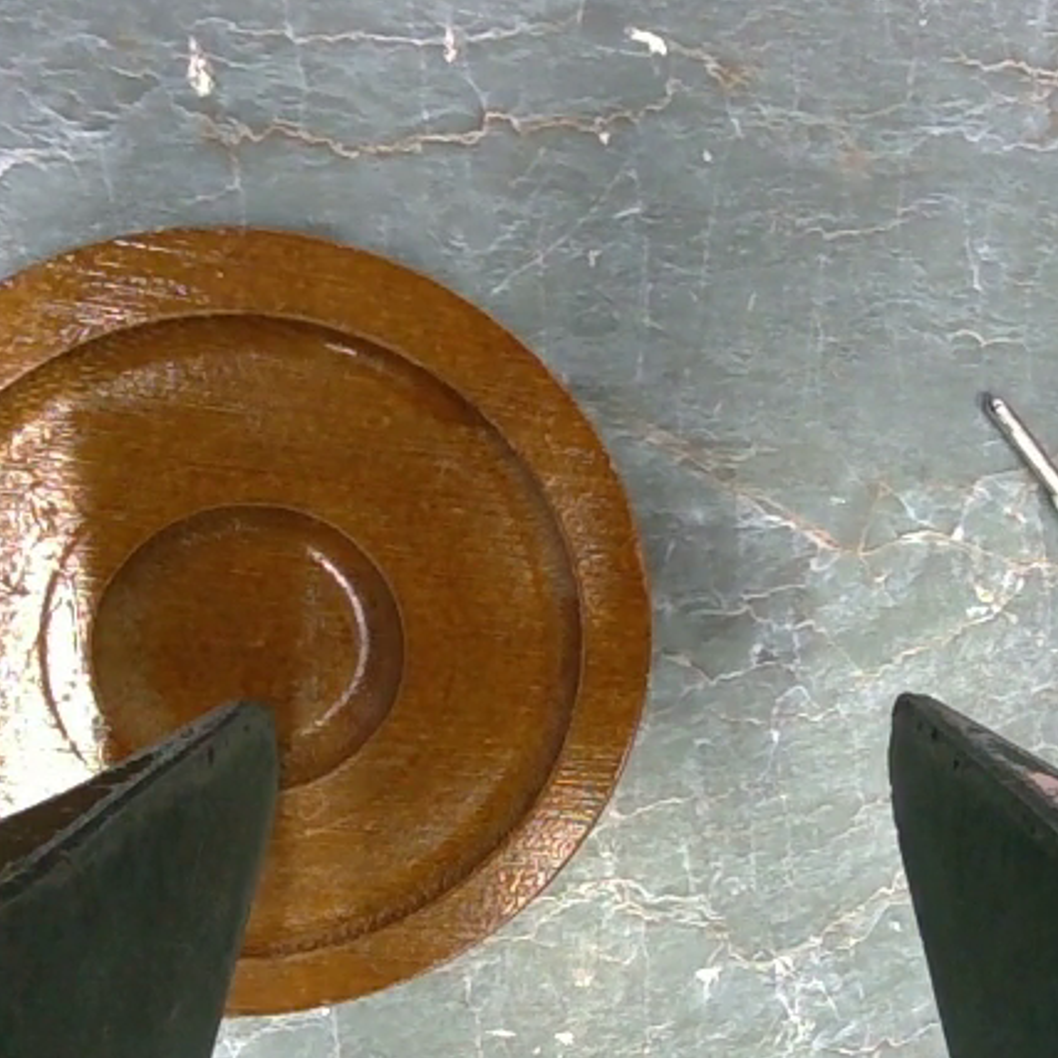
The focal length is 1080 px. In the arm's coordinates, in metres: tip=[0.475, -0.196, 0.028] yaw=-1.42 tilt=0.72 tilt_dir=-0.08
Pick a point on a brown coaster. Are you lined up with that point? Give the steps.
Brown coaster: pixel (226, 476)
Going straight down, the gripper lands at: (566, 710)
Error right in the image ≈ -0.045 m
Error up in the image ≈ 0.035 m
Image right, in the arm's axes = (cos(yaw), sin(yaw)) = (cos(-1.42), sin(-1.42)) = (0.150, -0.989)
Image up, in the arm's axes = (-sin(yaw), cos(yaw)) = (0.989, 0.150)
Move = error right * image right + error up * image up = -0.045 * (0.150, -0.989) + 0.035 * (0.989, 0.150) = (0.028, 0.050) m
New position = tip + move = (0.475, -0.196) + (0.028, 0.050) = (0.503, -0.146) m
Distance to move = sqrt(0.028^2 + 0.050^2) = 0.057 m
Lined up (within 0.02 m)? 0.057 >= 0.02, so no
